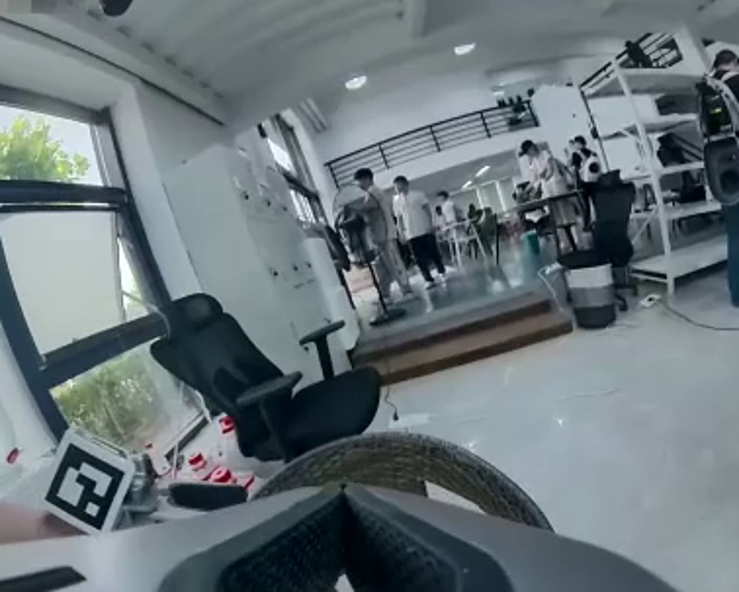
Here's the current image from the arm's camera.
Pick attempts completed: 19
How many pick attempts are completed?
19 pick attempts are completed.
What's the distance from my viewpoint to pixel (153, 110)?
~1.55m.
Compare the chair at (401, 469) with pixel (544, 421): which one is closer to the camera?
The chair at (401, 469).
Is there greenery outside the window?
Yes, green plants can be seen outside the window.
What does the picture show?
A tilted view of a bright white indoor workspace with a black office chair by a window, and people standing on a raised area in the background.
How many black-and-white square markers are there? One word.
One
